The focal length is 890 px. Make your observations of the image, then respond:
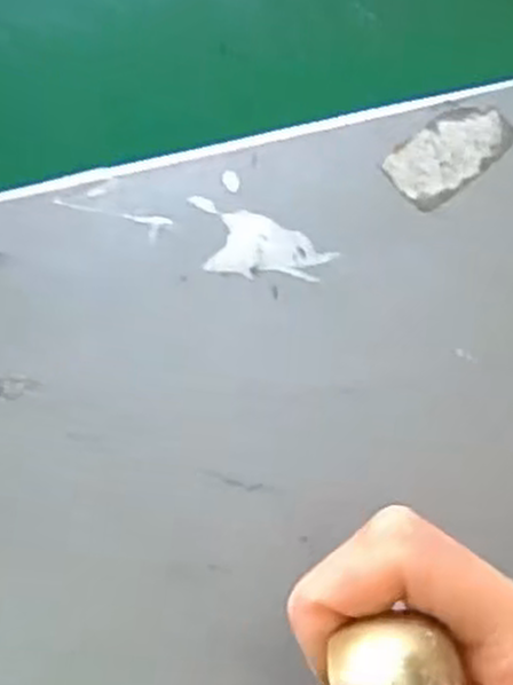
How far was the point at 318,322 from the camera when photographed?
1.072 ft

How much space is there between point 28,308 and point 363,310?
11.8 cm

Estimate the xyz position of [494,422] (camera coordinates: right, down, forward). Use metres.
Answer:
(0.086, 0.029, 0.315)

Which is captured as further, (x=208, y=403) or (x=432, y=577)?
(x=208, y=403)

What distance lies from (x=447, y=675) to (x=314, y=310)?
0.555ft

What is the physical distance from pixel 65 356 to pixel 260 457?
0.253 ft

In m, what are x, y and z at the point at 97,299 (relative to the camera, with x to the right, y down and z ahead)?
(-0.054, -0.013, 0.334)

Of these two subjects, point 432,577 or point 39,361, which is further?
point 39,361

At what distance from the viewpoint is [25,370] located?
1.092ft

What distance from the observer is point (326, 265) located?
13.01 inches

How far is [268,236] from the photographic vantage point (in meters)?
0.334

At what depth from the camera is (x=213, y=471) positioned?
1.040 ft

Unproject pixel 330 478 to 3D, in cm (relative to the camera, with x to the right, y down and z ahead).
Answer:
(2.6, 4.9, 31.5)

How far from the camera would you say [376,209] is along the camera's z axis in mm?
334

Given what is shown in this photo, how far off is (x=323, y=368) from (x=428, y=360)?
0.038 metres

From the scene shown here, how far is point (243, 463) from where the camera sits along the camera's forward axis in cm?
31.7

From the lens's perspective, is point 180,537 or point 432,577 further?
point 180,537

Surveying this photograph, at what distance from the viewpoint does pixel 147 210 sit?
33.9cm

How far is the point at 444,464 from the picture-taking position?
0.314 meters

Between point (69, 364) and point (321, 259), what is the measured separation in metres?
0.097

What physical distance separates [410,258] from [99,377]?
119 mm
